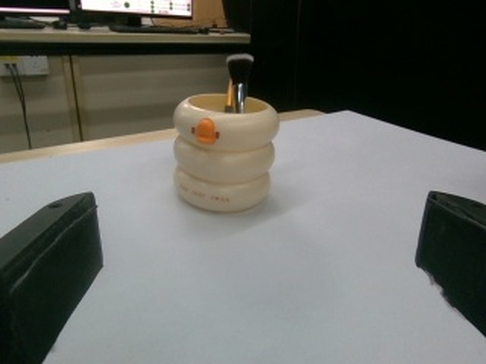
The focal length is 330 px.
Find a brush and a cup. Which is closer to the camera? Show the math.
Brush: pixel (237, 79), depth: about 34.1 cm
Cup: pixel (225, 152), depth: about 29.7 cm
Comparison: 29.7 < 34.1
Answer: cup
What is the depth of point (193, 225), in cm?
30.5
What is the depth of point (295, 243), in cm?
29.2
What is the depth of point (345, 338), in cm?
20.6
